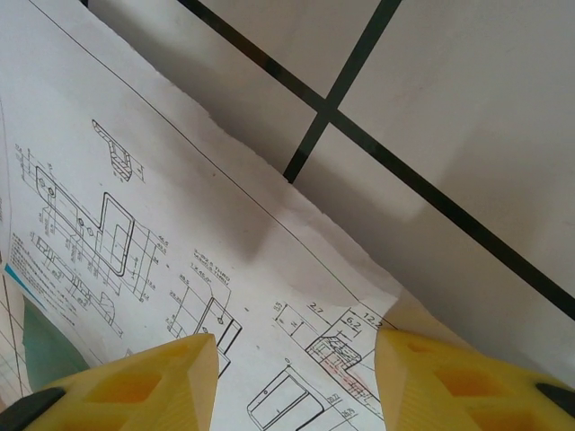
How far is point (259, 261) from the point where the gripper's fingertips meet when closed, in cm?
3.6

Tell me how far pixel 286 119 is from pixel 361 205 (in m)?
0.031

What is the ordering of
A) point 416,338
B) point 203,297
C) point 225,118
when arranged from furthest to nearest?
point 203,297 → point 225,118 → point 416,338

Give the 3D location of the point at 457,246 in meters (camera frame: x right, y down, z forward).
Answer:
(0.040, 0.006, 0.084)

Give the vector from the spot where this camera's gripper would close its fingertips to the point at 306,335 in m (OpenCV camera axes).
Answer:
(0.005, 0.005, 0.027)

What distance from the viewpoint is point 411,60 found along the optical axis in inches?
2.93

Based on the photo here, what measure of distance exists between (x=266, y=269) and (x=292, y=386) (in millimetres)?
50

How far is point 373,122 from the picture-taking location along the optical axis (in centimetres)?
8.4

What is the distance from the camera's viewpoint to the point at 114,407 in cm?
5.8

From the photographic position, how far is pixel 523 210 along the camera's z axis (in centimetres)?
7.3

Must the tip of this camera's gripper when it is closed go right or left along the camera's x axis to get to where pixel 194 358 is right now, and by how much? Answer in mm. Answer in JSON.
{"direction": "left", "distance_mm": 22}

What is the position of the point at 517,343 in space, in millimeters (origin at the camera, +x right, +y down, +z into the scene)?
(55, 30, 84)

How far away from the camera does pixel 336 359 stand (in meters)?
0.117

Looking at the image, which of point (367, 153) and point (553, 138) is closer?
point (553, 138)

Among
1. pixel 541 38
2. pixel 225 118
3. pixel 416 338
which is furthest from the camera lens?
pixel 225 118

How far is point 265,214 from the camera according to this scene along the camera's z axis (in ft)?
0.370

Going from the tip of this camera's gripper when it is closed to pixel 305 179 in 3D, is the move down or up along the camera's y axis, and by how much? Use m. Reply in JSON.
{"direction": "up", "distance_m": 0.046}

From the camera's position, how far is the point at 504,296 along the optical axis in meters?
0.082

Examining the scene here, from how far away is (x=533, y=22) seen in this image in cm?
6.2

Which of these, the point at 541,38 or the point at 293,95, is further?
the point at 293,95

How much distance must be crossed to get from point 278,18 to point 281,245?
64 millimetres

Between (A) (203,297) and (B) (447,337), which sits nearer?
(B) (447,337)

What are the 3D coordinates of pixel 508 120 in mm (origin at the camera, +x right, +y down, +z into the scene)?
(43, -19, 69)

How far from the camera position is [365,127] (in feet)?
0.281

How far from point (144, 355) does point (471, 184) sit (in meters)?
0.081

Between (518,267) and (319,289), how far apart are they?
54mm
